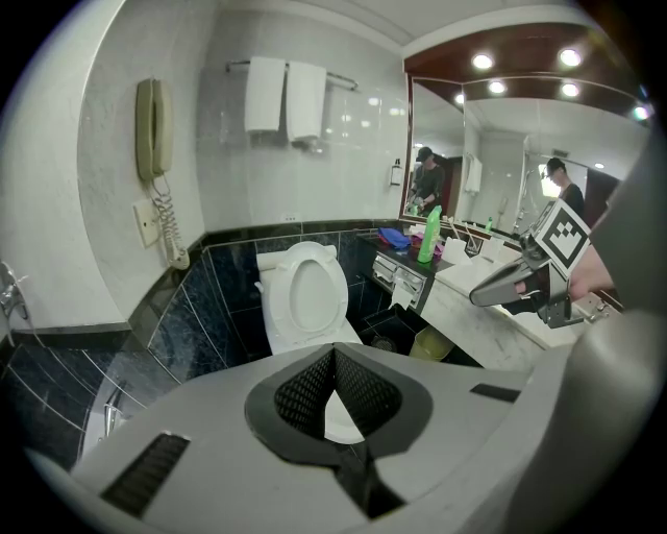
How far off is the spot at pixel (292, 192) from whoever took this picture, in cm?
70.2
In terms of depth, which comes first from the camera: the spot at pixel (325, 394) or the spot at pixel (311, 302)?
spot at pixel (325, 394)
distance from camera to the spot at pixel (323, 263), in cm?
65.9
Between the spot at pixel (331, 371) and the spot at pixel (445, 250), what's closest to the camera?
spot at pixel (331, 371)
Say the depth of the spot at pixel (240, 226). (in cm)
66.0
